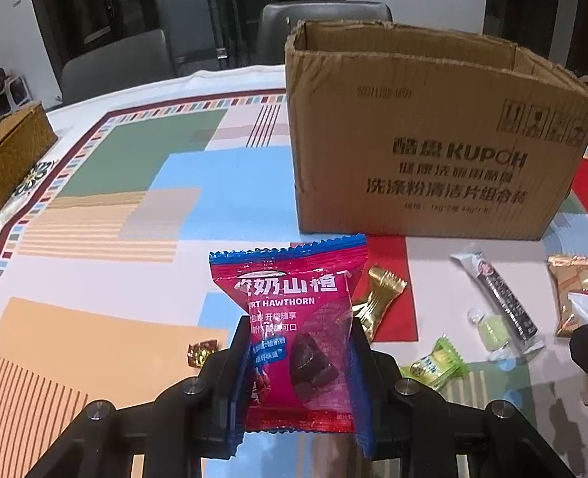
Prompt: Depth estimate for the green candy near (x=433, y=360), please.
a) 38.2 cm b) 81.6 cm c) 17.9 cm
Response: c) 17.9 cm

Prompt: Depth estimate for the tablecloth near (x=93, y=202), please.
a) 34.4 cm b) 7.6 cm c) 20.8 cm d) 12.6 cm
Response: a) 34.4 cm

Prompt: Depth estimate for the dark stick snack near (x=504, y=302), please.
a) 7.0 cm b) 4.2 cm c) 11.8 cm d) 19.8 cm
Response: d) 19.8 cm

Prompt: Depth estimate for point (x=56, y=343), please.
a) 11.4 cm b) 21.8 cm
Response: b) 21.8 cm

Prompt: Depth estimate for the gold candy near (x=377, y=302), please.
a) 15.3 cm b) 21.8 cm c) 10.8 cm
Response: b) 21.8 cm

Prompt: Depth estimate for the cardboard box near (x=435, y=149), please.
a) 4.9 cm b) 9.8 cm c) 38.7 cm d) 19.5 cm
Response: d) 19.5 cm

Prompt: By what amount is point (x=42, y=82) deeper than the red hawthorn packet near (x=296, y=334)?
a) 1131.2 cm b) 257.3 cm c) 539.5 cm d) 122.7 cm
Response: d) 122.7 cm

